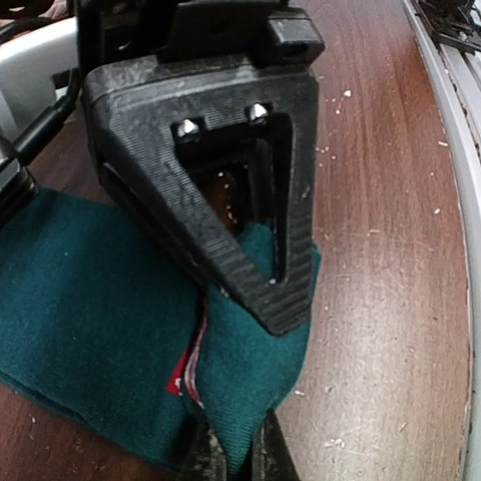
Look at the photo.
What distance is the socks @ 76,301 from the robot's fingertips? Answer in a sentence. The socks @ 76,301 sits 7.7 cm from the gripper's fingertips.
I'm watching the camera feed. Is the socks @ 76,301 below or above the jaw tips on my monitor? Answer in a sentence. In the frame, the socks @ 76,301 is above the jaw tips.
